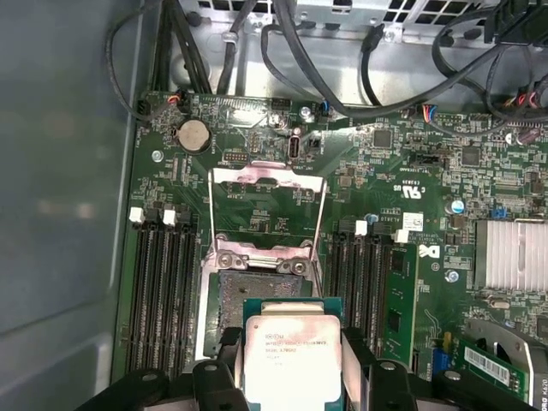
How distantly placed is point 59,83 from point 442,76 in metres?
0.234

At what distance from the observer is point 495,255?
0.666 feet

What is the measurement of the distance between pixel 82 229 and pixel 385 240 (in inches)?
6.78

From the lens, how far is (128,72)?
8.31 inches

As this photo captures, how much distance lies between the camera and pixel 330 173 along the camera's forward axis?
221 mm

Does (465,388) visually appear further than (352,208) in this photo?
No

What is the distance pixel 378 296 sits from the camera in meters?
0.210

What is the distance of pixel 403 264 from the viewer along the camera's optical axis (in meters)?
0.192

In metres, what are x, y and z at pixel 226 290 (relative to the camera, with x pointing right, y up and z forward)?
(-0.028, -0.051, 0.213)

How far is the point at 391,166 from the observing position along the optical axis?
22.1cm

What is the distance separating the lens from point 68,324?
17.0 centimetres

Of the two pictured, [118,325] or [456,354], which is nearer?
[456,354]

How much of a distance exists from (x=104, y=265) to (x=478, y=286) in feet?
0.760

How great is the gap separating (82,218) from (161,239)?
0.051 meters

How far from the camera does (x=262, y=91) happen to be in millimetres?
239

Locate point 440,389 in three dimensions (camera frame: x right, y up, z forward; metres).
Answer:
(0.051, -0.055, 0.102)

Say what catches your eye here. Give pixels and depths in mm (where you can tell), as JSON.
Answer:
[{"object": "green motherboard", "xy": [402, 171], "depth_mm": 220}, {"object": "cpu cover", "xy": [267, 179]}]

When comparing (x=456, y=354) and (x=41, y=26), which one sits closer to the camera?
(x=41, y=26)
